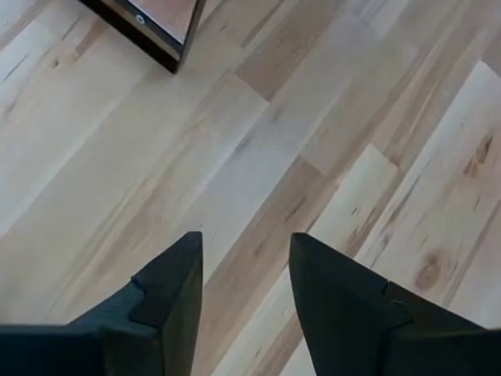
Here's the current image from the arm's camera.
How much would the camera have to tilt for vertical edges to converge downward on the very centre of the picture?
Around 17°
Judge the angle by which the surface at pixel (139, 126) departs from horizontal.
Around 0°
